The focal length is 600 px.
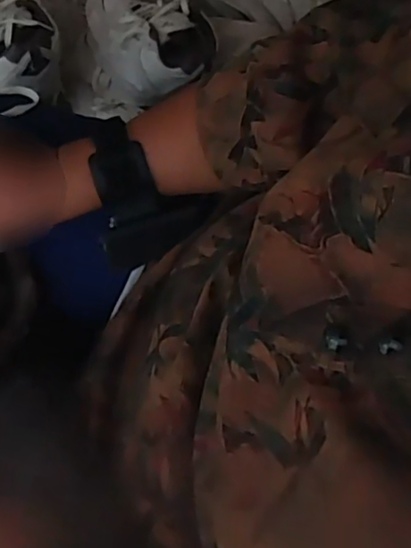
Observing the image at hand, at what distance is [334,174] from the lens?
244mm

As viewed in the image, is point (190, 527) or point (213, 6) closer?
point (190, 527)

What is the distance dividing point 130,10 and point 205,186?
49.3cm

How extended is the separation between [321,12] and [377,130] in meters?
0.120

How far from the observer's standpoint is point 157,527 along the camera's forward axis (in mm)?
318

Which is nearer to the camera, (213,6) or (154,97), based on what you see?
(154,97)

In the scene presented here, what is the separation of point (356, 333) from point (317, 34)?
0.173 meters

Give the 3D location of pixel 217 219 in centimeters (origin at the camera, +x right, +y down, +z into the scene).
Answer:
(0.8, -3.8, 40.6)

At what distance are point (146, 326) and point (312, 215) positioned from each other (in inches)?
6.78

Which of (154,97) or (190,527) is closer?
(190,527)

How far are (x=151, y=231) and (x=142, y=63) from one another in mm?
430

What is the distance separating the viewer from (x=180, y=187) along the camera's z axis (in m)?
0.387

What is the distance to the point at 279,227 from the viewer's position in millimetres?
264

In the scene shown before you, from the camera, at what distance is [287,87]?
0.331 m

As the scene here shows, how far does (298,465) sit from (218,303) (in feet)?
0.367

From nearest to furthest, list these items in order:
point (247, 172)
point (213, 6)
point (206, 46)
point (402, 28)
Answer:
point (402, 28) < point (247, 172) < point (206, 46) < point (213, 6)

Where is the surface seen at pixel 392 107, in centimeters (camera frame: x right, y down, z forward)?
(7.5, -6.8, 24.5)

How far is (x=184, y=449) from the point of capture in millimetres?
318

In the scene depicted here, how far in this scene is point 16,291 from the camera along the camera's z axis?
0.429 m

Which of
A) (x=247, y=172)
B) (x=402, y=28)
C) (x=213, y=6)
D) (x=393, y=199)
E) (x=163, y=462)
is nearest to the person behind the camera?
(x=393, y=199)

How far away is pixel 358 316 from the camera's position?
0.254 m

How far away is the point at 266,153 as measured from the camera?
13.68 inches

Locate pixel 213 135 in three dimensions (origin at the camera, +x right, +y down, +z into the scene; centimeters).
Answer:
(0.5, -8.4, 35.6)
